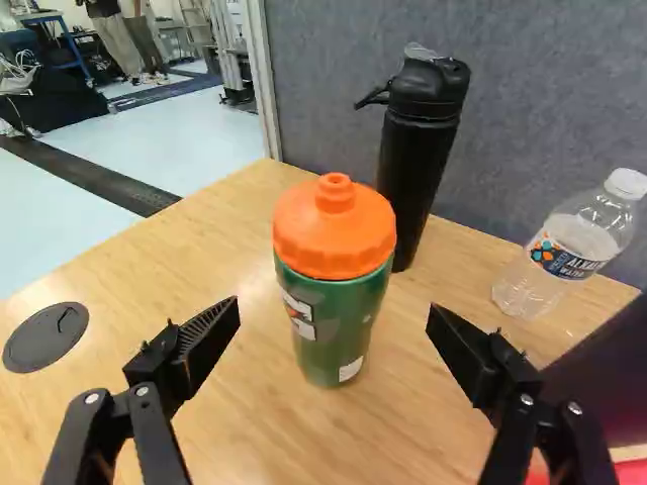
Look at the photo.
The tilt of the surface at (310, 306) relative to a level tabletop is 89°.
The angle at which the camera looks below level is 44°.
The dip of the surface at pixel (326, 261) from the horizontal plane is 68°.
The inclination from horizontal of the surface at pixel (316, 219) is 16°.
